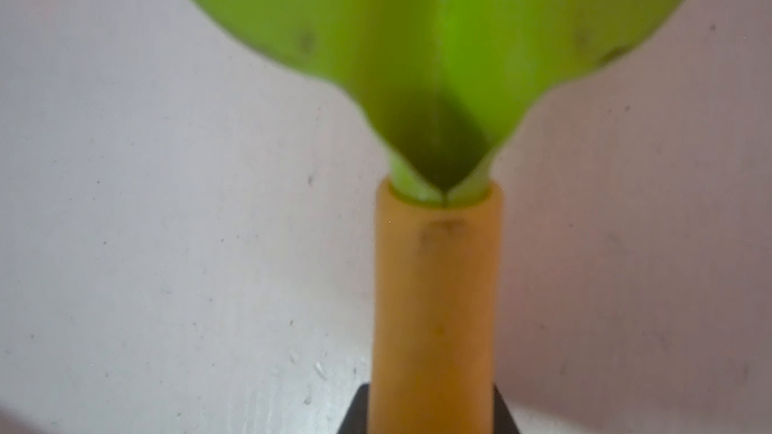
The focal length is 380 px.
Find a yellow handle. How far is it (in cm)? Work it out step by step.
Position in the image: (418, 417)
Opposite edges: (372, 354), (492, 359)
Span in pixels = √((492 − 372)² + (359 − 354)²) = 120 px
True span ≈ 2.2 cm
Depth = focal length × true span / span in pixels = 380 × 2.2 / 120 = 7.0 cm
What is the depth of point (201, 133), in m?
0.124
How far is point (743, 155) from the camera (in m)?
0.085
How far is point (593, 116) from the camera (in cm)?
9.3
